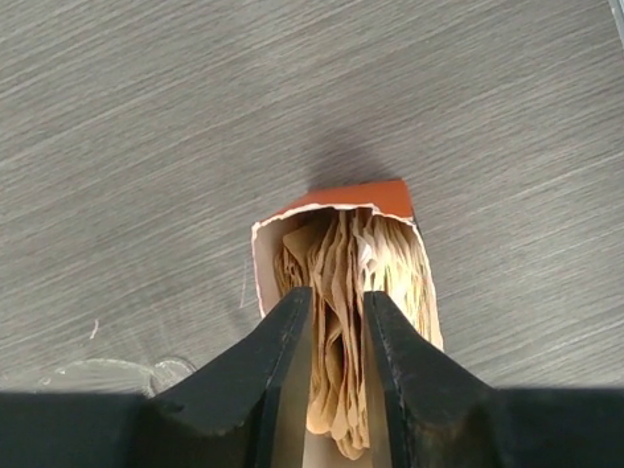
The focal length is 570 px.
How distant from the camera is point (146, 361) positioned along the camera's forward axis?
0.338 metres

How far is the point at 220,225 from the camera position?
1.055 feet

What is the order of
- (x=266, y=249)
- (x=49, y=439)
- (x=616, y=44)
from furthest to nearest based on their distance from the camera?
(x=616, y=44) → (x=266, y=249) → (x=49, y=439)

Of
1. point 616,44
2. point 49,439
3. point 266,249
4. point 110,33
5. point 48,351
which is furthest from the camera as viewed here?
point 48,351

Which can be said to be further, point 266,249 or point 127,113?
point 127,113

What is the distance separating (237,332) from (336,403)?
0.154m

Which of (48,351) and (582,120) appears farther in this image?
(48,351)

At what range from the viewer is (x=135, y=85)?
0.314 metres

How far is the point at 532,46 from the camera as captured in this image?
29.1 centimetres

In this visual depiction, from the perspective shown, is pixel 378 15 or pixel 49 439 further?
pixel 378 15

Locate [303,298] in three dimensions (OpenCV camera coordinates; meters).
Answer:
(-0.002, 0.015, 0.137)

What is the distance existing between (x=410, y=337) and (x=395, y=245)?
8.6cm

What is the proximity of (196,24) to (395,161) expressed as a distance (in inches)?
5.06

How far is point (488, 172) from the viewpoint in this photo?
303 mm

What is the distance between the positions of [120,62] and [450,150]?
0.600ft

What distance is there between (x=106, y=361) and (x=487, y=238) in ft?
0.753

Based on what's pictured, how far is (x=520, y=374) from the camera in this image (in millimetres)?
318

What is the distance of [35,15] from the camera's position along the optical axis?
1.028 ft

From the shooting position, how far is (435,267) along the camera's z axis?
0.313 meters

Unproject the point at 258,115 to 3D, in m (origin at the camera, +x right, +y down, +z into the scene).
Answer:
(-0.028, -0.064, 0.310)

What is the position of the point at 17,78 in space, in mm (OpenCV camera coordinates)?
(-160, -85, 320)

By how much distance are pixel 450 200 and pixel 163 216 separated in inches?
6.24

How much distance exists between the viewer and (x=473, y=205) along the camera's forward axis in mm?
306
